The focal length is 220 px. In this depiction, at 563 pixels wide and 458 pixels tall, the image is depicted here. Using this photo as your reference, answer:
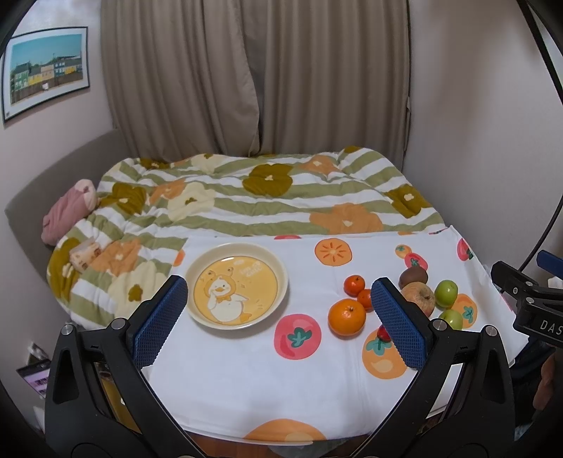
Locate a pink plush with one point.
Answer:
[69,211]

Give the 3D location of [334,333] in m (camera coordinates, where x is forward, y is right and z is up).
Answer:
(0.307, 0.088, -0.192)

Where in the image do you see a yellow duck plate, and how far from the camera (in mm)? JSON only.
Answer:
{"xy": [236, 286], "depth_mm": 389}

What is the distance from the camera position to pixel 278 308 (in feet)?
1.163

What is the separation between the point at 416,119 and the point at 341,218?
3.167ft

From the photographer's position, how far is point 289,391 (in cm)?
23.2

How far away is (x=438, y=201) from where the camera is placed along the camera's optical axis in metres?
1.023

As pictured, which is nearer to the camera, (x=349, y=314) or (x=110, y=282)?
(x=349, y=314)

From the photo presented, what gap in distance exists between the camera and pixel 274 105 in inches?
48.19

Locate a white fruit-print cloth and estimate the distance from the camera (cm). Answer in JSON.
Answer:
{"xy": [246, 370], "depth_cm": 26.3}

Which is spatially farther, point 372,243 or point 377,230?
point 377,230

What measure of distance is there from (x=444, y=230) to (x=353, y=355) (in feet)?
1.400

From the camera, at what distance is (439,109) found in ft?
2.850

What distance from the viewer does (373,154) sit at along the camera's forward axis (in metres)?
1.119

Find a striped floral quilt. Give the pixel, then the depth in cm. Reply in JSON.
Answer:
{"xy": [267, 197], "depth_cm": 99.6}

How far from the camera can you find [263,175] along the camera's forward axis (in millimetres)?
1109

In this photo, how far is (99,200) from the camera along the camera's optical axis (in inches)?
33.45

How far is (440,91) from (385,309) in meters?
1.333

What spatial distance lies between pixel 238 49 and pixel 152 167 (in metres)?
0.947

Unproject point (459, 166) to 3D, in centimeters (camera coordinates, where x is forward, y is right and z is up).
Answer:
(80.6, 90.9, 25.1)

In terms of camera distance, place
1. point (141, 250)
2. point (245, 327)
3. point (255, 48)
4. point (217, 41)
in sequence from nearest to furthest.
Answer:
point (245, 327)
point (141, 250)
point (217, 41)
point (255, 48)
